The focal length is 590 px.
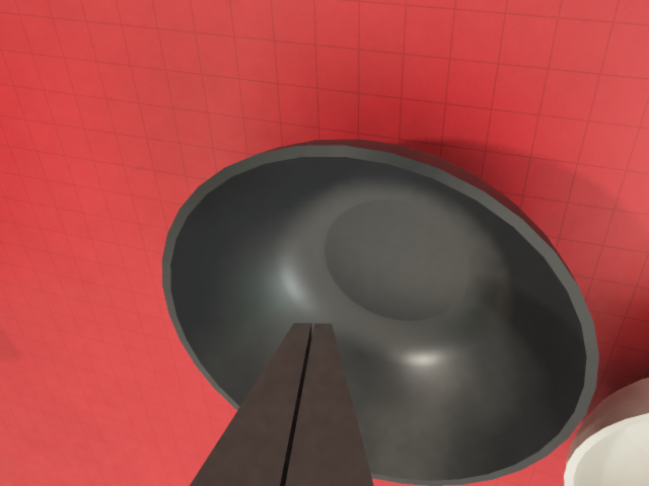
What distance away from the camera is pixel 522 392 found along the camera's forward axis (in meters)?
0.19

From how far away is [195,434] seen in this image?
327mm

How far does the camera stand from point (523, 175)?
176 mm

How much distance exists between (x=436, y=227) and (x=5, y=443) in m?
0.37

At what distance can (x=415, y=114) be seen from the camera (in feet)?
0.58

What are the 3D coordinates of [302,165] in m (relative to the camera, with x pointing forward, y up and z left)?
(0.177, 0.023, 0.006)

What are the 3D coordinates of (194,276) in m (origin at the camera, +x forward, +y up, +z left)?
(0.196, -0.011, 0.043)

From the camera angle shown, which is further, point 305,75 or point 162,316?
point 162,316

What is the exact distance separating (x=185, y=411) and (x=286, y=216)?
0.531 ft

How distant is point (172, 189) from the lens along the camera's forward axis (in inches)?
8.99

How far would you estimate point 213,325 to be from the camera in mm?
210

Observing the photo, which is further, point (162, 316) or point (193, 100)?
point (162, 316)

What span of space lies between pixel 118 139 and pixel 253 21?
7.6 cm

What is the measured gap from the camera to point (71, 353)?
0.32 metres

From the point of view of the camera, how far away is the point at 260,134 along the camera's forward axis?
200 mm

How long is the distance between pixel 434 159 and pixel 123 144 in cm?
13.2
